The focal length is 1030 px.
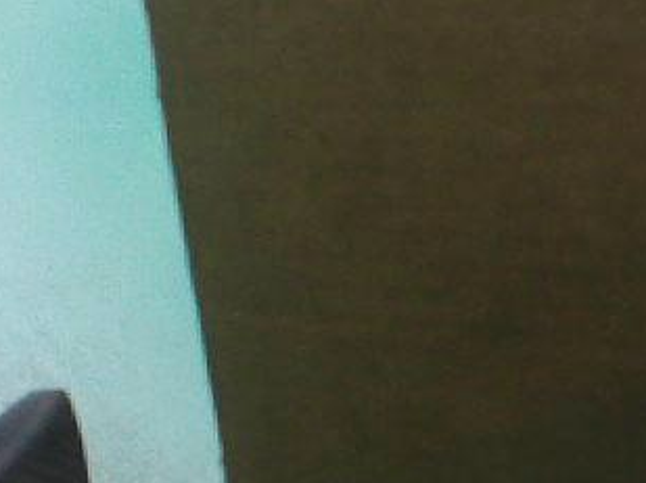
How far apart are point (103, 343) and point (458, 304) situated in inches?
18.47

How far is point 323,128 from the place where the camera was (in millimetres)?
127

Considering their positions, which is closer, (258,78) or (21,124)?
(258,78)

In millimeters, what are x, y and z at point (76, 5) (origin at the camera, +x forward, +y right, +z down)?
(849, -201, -194)

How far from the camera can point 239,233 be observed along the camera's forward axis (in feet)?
0.45

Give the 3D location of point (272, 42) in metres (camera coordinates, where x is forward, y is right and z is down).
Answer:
(0.126, -0.006, -0.024)

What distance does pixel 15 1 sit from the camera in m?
0.78

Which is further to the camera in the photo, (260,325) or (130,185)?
(130,185)

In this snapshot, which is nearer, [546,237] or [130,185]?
[546,237]

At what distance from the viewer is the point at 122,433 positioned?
1.767 ft

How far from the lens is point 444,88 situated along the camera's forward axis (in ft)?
0.40

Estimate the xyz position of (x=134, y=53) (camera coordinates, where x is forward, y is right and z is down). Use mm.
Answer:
(858, -155, -156)

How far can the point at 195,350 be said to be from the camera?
625 mm

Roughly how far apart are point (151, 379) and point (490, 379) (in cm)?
46.8

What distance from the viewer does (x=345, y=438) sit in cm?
14.3

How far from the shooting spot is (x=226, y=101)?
0.428 ft

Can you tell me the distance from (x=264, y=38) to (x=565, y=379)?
0.06 metres

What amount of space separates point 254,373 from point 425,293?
29mm

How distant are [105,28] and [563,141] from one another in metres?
0.78

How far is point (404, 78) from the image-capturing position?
0.12 meters

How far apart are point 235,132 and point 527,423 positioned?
52 mm
